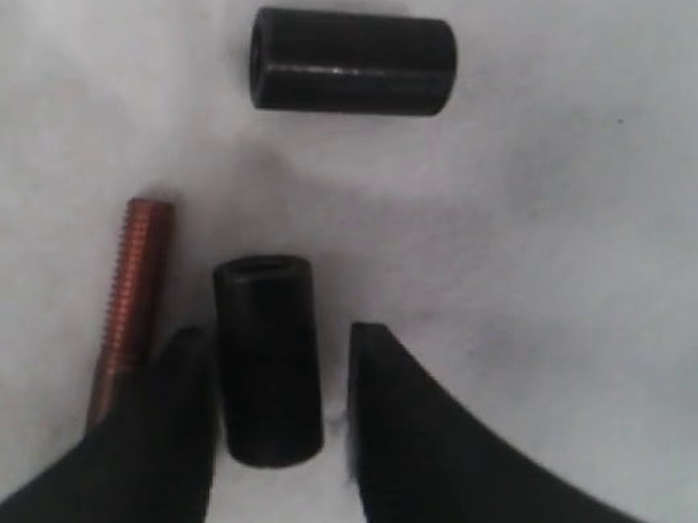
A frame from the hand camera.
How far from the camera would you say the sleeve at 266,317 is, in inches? 4.2 in
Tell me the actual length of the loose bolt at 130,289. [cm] 3.4 cm
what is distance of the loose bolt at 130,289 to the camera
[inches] 4.5 in
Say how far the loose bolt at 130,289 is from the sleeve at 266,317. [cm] 2.5 cm
